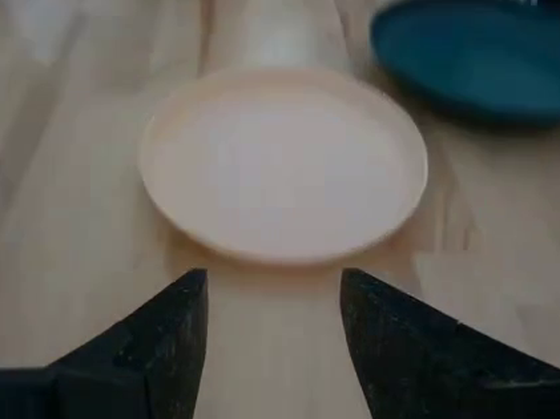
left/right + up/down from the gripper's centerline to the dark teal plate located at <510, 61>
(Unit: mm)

right 225 mm, up 56 mm

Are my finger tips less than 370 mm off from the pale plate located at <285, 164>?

yes

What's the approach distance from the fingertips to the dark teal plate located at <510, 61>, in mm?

about 307 mm

